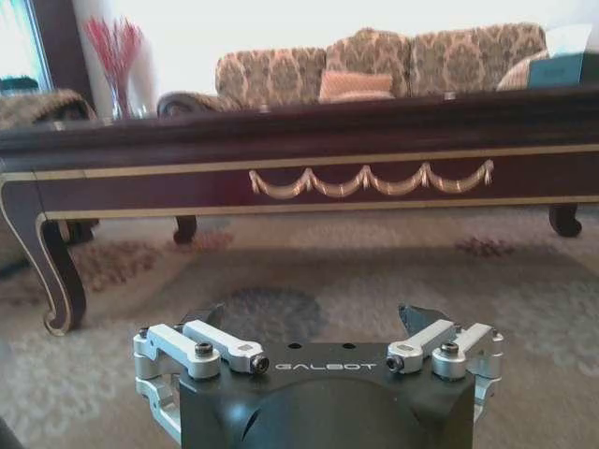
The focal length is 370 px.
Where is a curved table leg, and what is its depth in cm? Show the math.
Pixel: (38, 234)
Opposite edges: (17, 182), (72, 327)
Apparent span = √((72 − 17)² + (327 − 182)²) = 155 px
Real span ≈ 37.9 cm
Distance from the camera = focal length × real span ÷ apparent span = 370 × 37.9 ÷ 155 = 90.5 cm
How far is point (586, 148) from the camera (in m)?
0.632
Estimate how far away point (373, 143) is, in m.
0.682
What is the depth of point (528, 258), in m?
1.196
